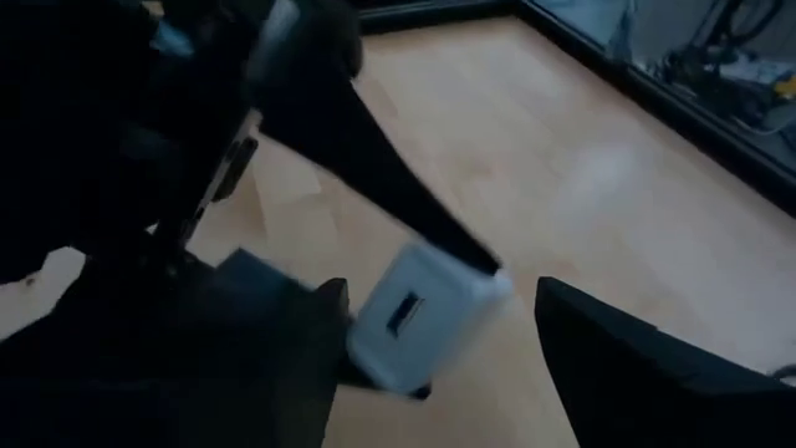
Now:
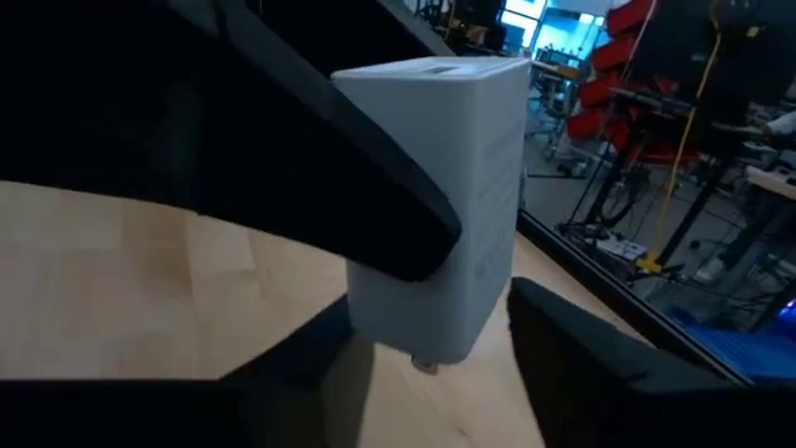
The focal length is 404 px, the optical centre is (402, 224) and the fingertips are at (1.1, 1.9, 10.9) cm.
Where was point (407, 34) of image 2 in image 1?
out of view
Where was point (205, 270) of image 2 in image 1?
[277, 198]
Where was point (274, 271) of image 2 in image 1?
[343, 191]
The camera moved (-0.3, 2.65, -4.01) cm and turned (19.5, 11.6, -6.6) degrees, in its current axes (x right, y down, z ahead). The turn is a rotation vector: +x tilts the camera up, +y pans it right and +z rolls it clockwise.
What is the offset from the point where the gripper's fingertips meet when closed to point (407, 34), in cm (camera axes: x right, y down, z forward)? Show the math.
Match in image 1: out of view, so can't triangulate
Estimated depth ≈ 9.3 cm
Right of the camera = (x - centre x) × depth / focal length = (407 - 402) × 9.3 / 404 = 0.1 cm
Down from the camera = (y - centre y) × depth / focal length = (34 - 224) × 9.3 / 404 = -4.4 cm
From the fingertips = (right, down, depth) - fingertips = (0.1, -4.4, 9.3) - (1.1, 1.9, 10.9) = (-1.0, -6.3, -1.6) cm
Between the fingers? no
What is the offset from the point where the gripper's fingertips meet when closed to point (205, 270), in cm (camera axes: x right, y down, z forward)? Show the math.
Match in image 1: (277, 198)
Lens distortion: small
Corrected for the turn = (277, 198) rotated by (-19.5, -11.6, 6.6) degrees = (169, 321)
Parallax in y = 321 - 270 = 51 px
Pixels from centre = 321 - 224 = 97 px
Depth = (focal length × move down - pixels from centre × move ahead) / parallax = (404 × 2.65 - 97 × (-4.01)) / 51 = (1070.6 - (-388.97)) / 51 = 1459.57 / 51 = 28.6 cm
Right of the camera = (x - centre x) × depth / focal length = (205 - 402) × 28.6 / 404 = -13.9 cm
Down from the camera = (y - centre y) × depth / focal length = (270 - 224) × 28.6 / 404 = 3.3 cm
From the fingertips = (right, down, depth) - fingertips = (-13.9, 3.3, 28.6) - (1.1, 1.9, 10.9) = (-15.0, 1.4, 17.7) cm
Between the fingers? no
